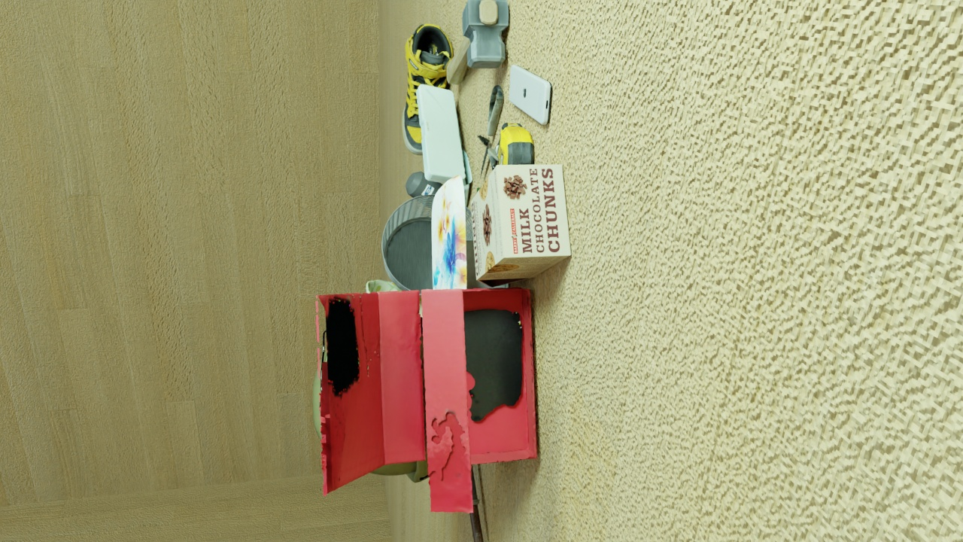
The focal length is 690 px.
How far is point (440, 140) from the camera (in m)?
1.140
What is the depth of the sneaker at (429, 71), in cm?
127.9
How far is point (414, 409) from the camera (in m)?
0.723
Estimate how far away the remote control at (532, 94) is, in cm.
79.3
